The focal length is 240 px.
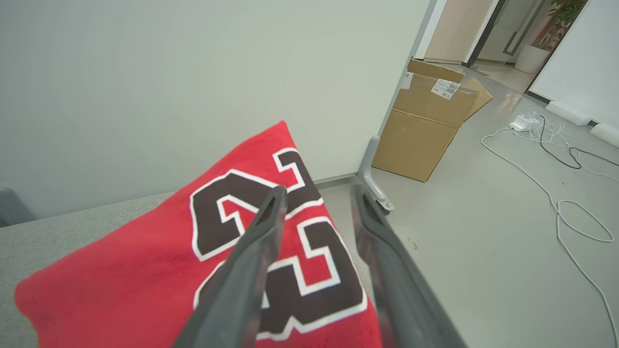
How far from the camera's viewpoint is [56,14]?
0.907 ft
